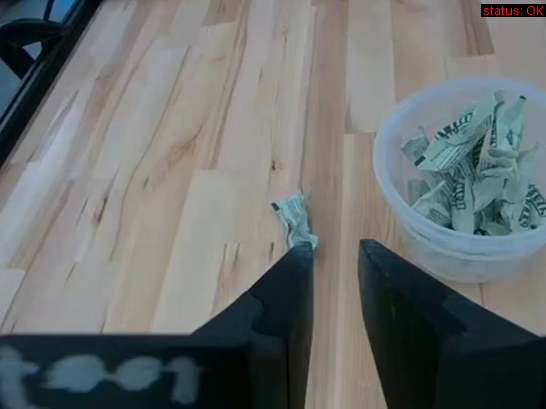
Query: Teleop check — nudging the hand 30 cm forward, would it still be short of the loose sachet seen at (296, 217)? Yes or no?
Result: no
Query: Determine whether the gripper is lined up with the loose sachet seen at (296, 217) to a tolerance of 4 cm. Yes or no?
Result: no
